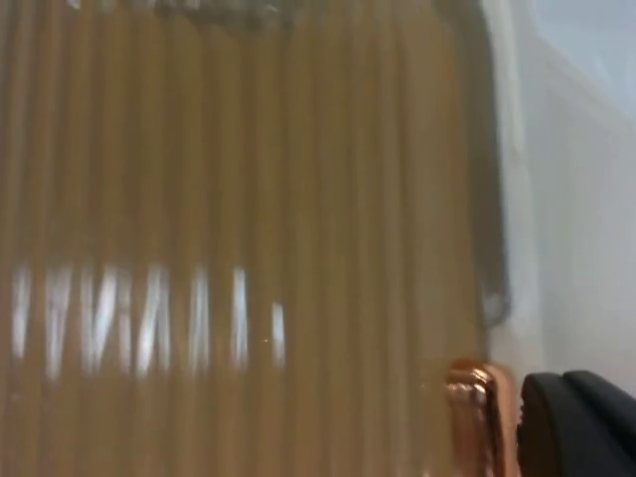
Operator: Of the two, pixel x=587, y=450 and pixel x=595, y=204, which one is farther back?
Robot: Pixel x=595, y=204 lies farther out.
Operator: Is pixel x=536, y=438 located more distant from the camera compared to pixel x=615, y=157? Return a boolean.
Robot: False
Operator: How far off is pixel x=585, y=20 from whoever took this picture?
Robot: About 285 mm.
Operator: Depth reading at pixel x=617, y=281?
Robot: Depth: 249 mm.
